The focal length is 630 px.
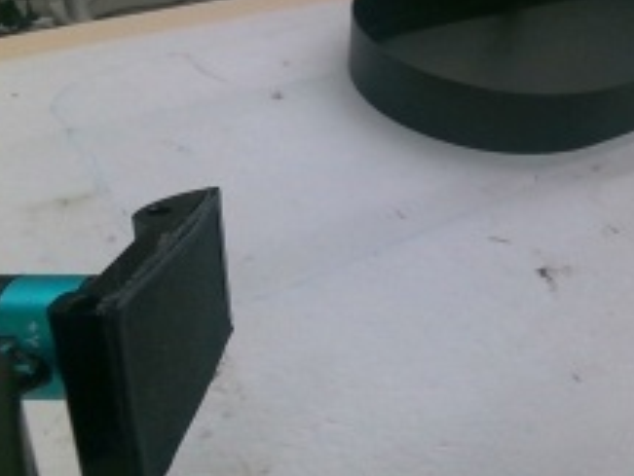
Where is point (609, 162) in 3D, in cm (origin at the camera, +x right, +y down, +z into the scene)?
(13.1, -3.4, 26.9)

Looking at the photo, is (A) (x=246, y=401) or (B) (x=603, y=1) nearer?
(A) (x=246, y=401)

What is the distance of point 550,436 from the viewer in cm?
16.7

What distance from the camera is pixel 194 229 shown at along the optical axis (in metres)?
0.091

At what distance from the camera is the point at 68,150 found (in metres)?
0.271

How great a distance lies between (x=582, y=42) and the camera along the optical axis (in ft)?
1.173

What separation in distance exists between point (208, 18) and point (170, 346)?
32.0 cm

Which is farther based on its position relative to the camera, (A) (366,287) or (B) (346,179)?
(B) (346,179)

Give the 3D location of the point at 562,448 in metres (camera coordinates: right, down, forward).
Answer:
(0.066, 0.056, 0.165)

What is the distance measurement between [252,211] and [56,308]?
16.9 centimetres

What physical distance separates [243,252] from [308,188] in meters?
0.043

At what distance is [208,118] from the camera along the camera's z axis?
29.0 centimetres

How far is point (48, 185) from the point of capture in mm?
253

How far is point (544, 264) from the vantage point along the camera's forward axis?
0.719ft

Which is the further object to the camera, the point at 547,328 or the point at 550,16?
the point at 550,16

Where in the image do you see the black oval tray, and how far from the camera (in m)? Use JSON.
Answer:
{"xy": [588, 48], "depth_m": 0.354}

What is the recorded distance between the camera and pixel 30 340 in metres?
0.081

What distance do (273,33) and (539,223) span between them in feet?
0.643
